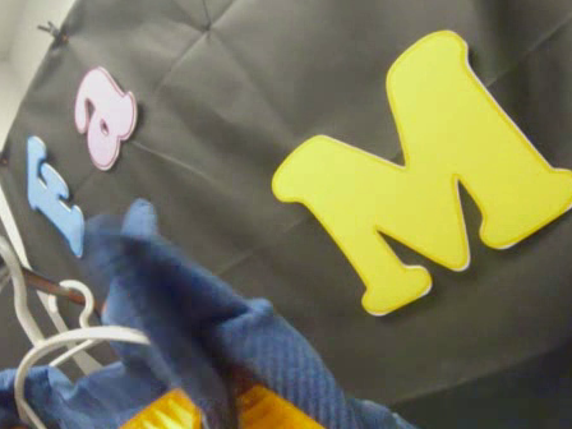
* **measured depth of the point at (4, 82):** 188.4 cm
* **measured depth of the point at (70, 252):** 94.9 cm
* **measured depth of the point at (442, 58):** 43.1 cm
* **measured depth of the point at (442, 388):** 49.6 cm
* **measured depth of the point at (516, 30):** 37.7 cm
* **measured depth of the point at (96, 130):** 80.8 cm
* **depth at the point at (95, 38):** 76.8 cm
